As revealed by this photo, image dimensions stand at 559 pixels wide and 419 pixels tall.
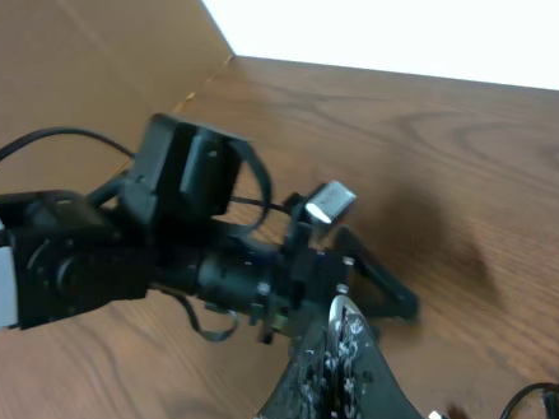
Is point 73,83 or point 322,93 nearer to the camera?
point 322,93

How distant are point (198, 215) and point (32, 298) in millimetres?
109

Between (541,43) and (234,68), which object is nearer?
(541,43)

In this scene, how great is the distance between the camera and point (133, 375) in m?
0.540

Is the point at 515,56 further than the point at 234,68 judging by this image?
No

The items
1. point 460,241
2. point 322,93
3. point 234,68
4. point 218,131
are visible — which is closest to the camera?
point 218,131

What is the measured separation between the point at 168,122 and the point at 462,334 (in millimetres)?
317

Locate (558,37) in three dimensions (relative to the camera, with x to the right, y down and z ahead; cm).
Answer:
(31.5, -19.5, 43.1)

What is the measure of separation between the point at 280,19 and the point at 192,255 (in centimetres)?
59.5

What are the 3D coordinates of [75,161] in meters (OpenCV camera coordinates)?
(-0.379, -0.091, 0.819)

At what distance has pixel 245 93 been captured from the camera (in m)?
0.837

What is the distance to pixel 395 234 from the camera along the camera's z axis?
0.477 meters

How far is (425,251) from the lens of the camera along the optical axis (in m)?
0.445

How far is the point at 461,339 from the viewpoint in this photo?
0.374 meters

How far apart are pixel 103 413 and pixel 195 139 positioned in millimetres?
412

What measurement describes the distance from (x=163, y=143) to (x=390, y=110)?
423mm

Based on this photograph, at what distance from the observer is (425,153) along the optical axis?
52.8 cm

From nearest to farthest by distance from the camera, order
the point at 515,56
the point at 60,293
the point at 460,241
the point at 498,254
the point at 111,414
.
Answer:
the point at 60,293 → the point at 498,254 → the point at 460,241 → the point at 515,56 → the point at 111,414

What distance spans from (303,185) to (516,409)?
1.244ft

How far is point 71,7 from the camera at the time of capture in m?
0.742

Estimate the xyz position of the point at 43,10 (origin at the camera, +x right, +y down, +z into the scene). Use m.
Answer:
(-0.384, -0.327, 0.719)

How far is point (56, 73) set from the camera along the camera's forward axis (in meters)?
0.757

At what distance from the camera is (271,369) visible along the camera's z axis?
1.481 ft
